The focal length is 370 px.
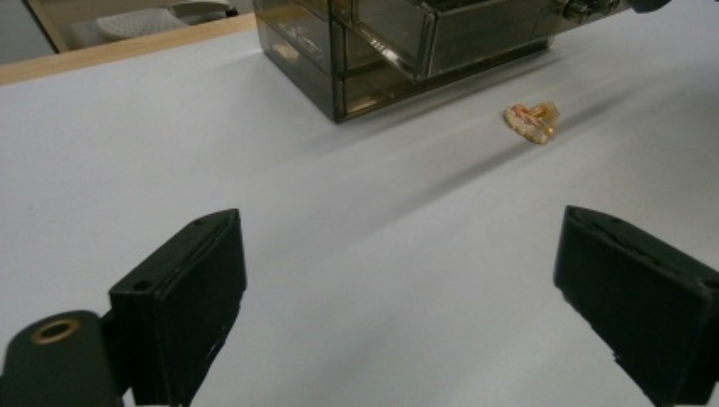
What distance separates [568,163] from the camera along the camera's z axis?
234 mm

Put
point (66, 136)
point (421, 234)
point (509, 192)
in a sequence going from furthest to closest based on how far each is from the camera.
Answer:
point (66, 136) → point (509, 192) → point (421, 234)

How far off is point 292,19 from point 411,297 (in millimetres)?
195

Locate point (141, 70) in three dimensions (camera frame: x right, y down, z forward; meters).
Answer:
(-0.183, -0.112, 0.306)

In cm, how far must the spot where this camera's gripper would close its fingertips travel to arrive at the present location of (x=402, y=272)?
7.2

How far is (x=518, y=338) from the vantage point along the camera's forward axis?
6.20 inches

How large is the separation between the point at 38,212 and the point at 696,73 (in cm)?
49.3

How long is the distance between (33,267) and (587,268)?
0.762 ft

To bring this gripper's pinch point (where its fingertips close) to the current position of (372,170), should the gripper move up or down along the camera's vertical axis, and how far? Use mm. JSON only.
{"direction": "up", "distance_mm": 28}

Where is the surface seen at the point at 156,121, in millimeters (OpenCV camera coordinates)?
(-144, -59, 259)

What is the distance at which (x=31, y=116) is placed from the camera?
0.857 feet

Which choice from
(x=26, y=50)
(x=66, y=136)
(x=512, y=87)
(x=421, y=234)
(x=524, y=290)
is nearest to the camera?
(x=524, y=290)

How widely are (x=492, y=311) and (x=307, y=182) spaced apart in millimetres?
123

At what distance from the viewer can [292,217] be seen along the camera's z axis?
0.20m

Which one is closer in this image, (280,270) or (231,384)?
(231,384)

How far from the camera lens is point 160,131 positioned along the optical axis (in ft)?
0.83

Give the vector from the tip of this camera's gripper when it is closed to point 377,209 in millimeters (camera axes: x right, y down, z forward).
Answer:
(0, -4, 93)

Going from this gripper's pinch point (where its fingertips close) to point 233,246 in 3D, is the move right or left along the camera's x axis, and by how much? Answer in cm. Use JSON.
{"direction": "left", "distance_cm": 4.1}

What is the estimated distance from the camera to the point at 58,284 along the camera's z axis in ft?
0.57

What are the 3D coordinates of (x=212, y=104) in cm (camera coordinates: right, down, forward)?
(-11.0, -7.4, 27.4)

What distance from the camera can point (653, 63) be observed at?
326 mm

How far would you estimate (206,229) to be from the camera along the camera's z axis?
0.08 metres

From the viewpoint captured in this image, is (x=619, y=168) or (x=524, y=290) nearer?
(x=524, y=290)

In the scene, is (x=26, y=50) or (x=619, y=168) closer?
(x=619, y=168)

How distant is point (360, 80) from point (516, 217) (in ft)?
0.43

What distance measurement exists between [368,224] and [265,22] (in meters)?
0.20

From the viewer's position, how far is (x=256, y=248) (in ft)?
0.62
